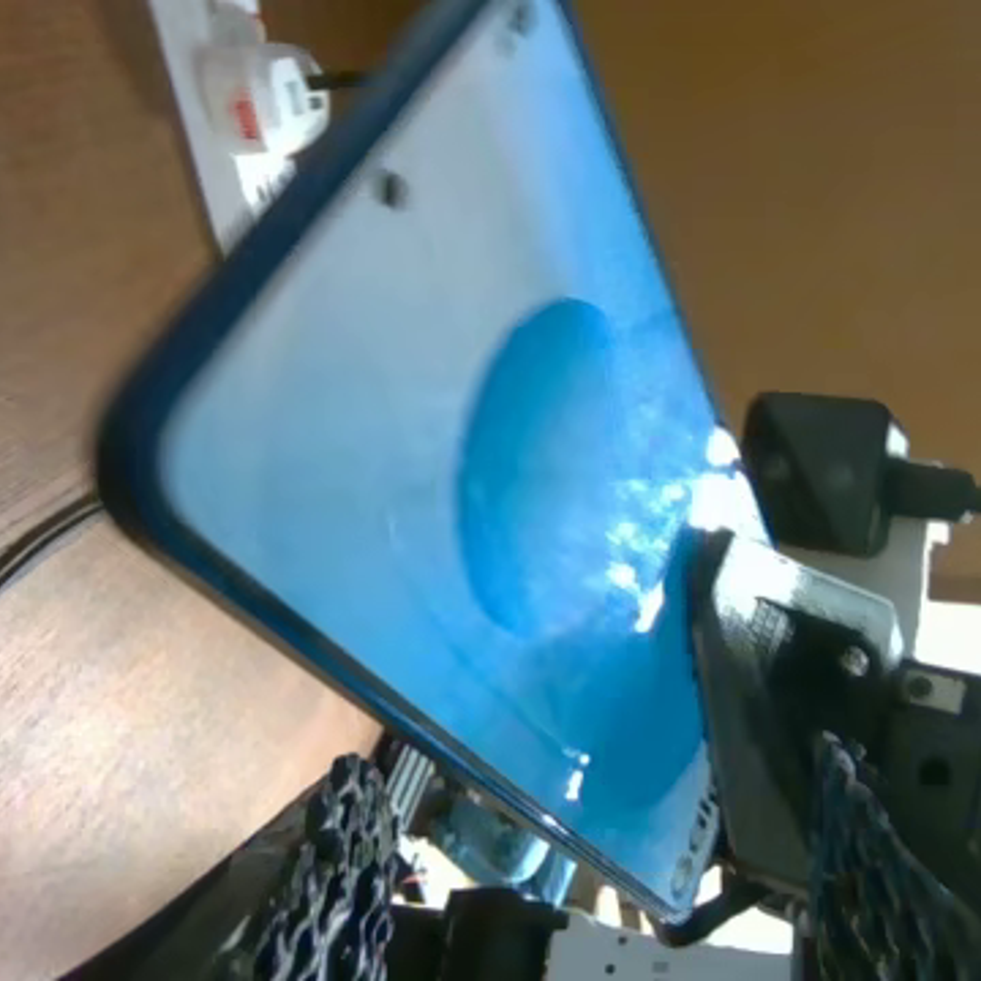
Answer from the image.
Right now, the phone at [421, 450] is 4 cm from the gripper tips.
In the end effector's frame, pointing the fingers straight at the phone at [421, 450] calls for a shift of 2 cm left and 4 cm up.
